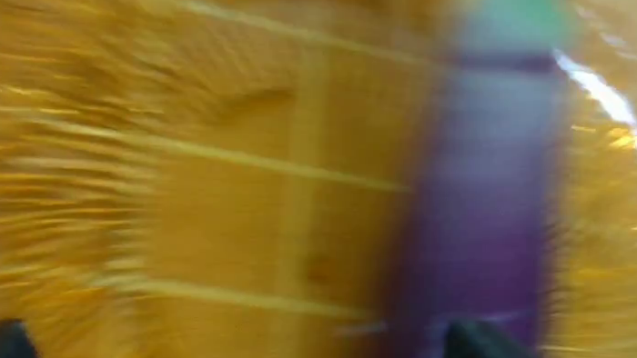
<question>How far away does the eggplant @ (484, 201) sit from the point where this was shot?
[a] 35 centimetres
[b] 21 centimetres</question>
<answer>b</answer>
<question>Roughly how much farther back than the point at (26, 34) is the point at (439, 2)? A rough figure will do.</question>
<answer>4 centimetres</answer>
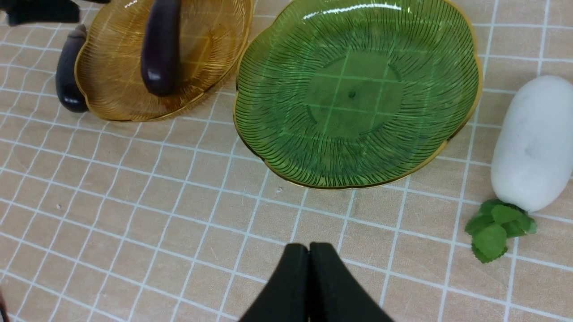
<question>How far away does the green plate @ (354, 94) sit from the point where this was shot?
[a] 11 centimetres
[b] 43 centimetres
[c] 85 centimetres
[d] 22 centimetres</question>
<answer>b</answer>
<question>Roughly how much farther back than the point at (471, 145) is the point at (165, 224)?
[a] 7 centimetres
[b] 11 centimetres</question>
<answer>a</answer>
